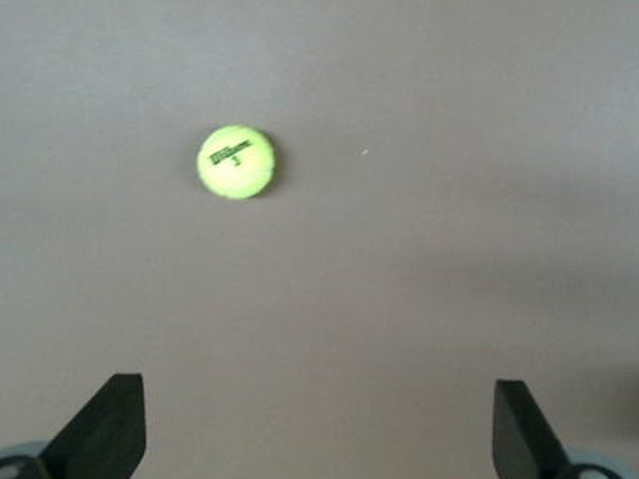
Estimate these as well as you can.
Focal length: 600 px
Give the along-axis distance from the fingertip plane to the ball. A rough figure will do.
38 cm
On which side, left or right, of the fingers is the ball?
left
